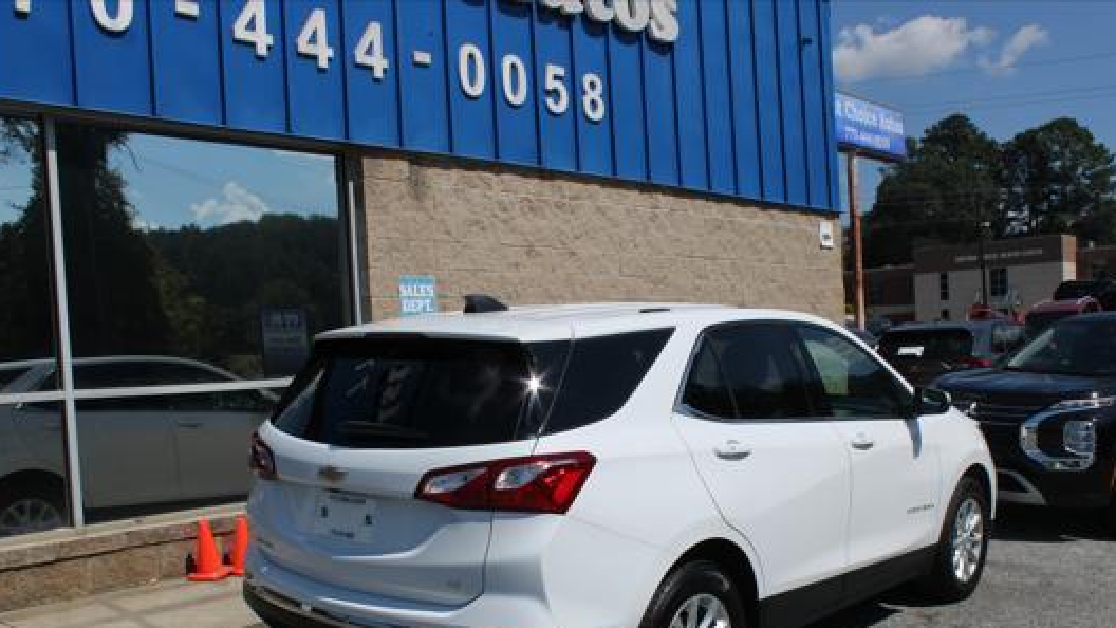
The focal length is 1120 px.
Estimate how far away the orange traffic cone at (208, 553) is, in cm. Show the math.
Edges: (205, 518), (194, 581)
Real size ≈ 41.4 cm
Apparent size = √((205 − 194)² + (581 − 518)²) = 64 px
Distance = focal length × real size ÷ apparent size = 1120 × 41.4 ÷ 64 = 724.5 cm
